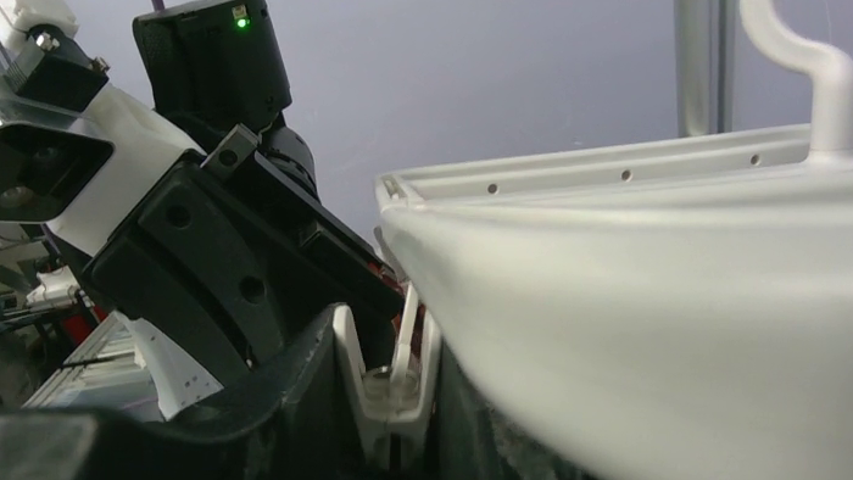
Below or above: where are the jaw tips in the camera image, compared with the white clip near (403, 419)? above
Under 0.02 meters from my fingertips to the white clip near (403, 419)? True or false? false
